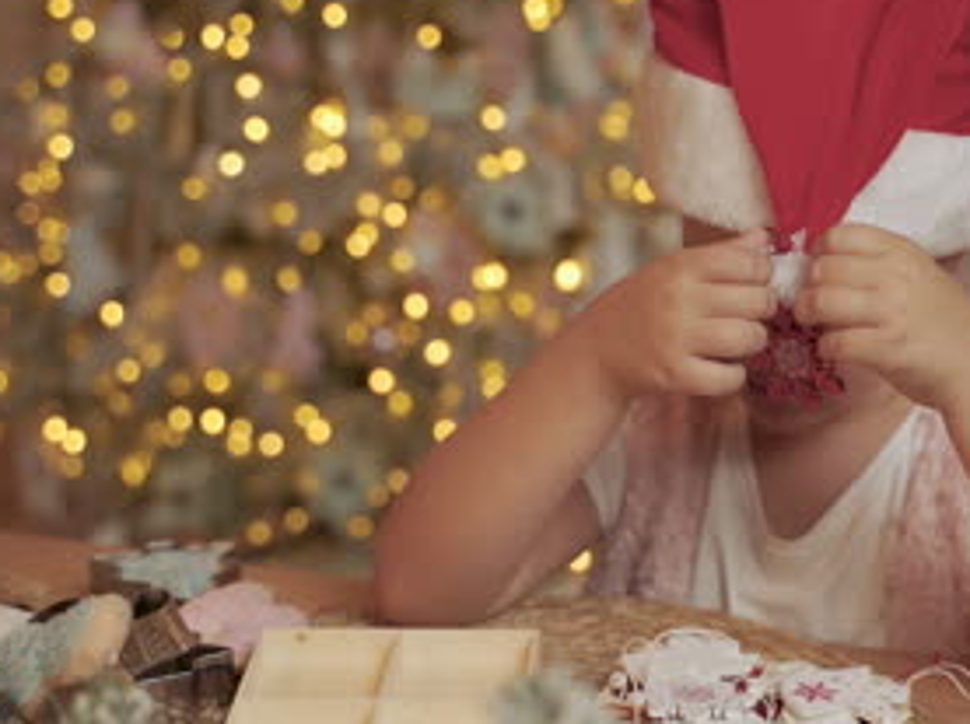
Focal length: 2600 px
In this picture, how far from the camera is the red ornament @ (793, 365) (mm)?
1380 millimetres.
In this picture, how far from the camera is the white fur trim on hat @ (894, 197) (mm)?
1391 millimetres.
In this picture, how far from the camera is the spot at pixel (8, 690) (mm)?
1213 millimetres.
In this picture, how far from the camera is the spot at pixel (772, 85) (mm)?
1363 millimetres.
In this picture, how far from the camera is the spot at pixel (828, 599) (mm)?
1573 millimetres.
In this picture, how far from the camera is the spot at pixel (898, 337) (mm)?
1280 millimetres.
